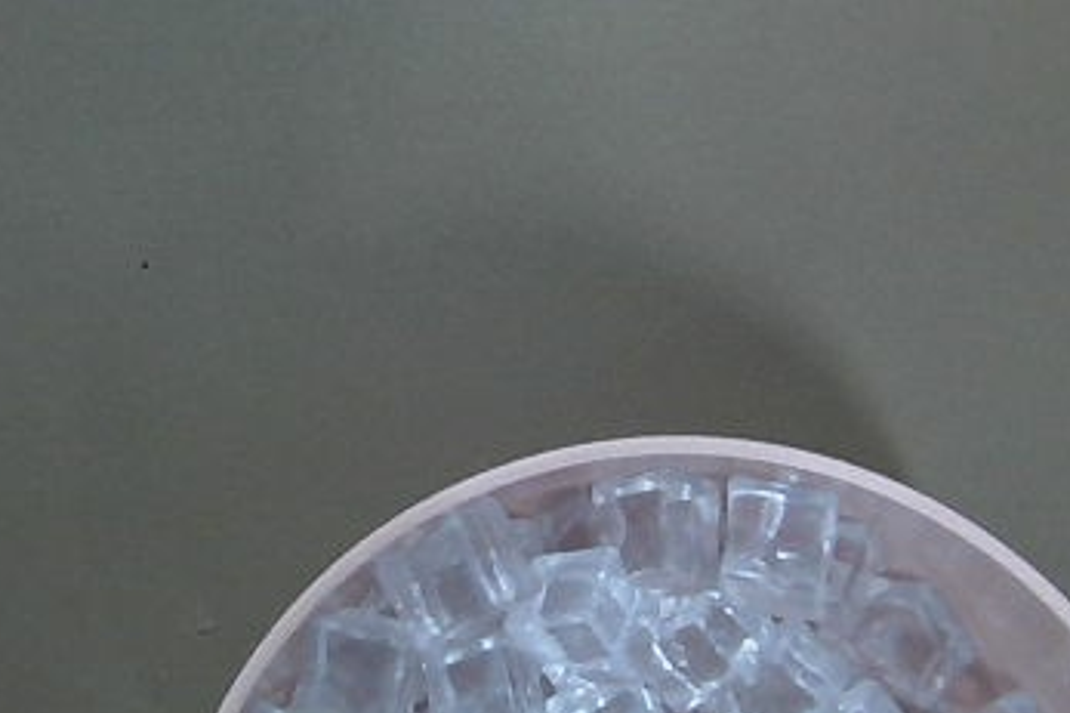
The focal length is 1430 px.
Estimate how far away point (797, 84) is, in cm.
36.0
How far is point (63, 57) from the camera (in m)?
0.368
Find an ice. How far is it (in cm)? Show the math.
Pixel: (775, 517)
Edge pixels: (724, 541), (832, 553)
Apparent size = √((832 - 724)² + (553 - 541)²) = 109 px
True size ≈ 2.2 cm
Depth = focal length × true size / apparent size = 1430 × 2.2 / 109 = 28.9 cm
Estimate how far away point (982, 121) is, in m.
0.358
